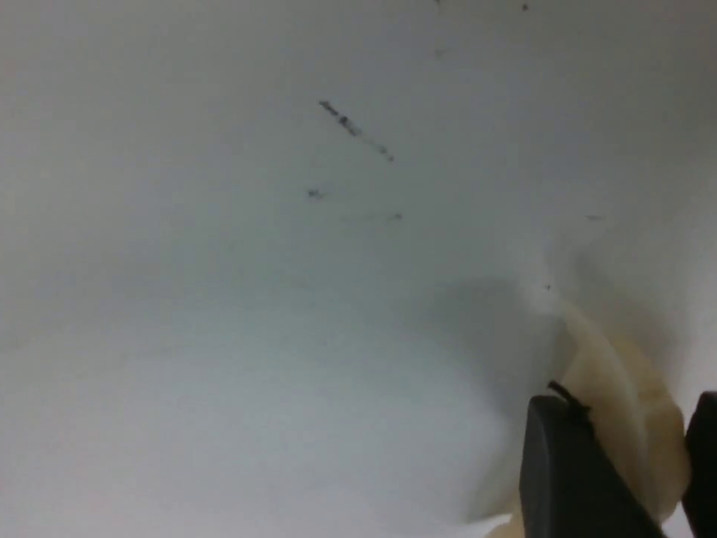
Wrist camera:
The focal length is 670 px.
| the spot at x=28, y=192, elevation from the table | 0.0cm |
